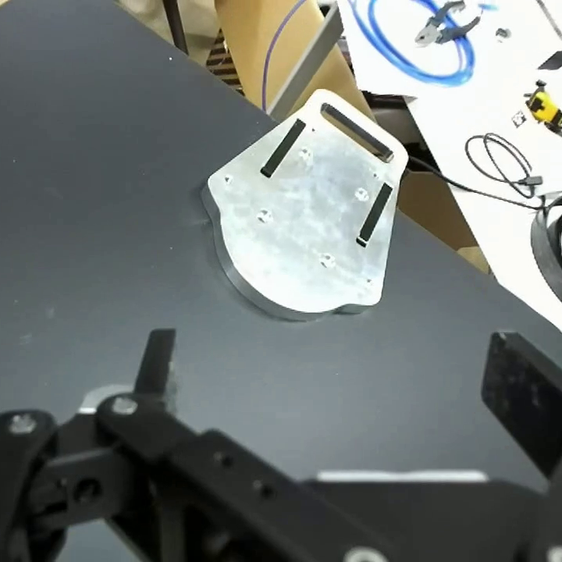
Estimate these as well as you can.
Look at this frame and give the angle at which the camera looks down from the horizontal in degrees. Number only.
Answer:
50
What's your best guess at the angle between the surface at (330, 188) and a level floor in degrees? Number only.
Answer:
1
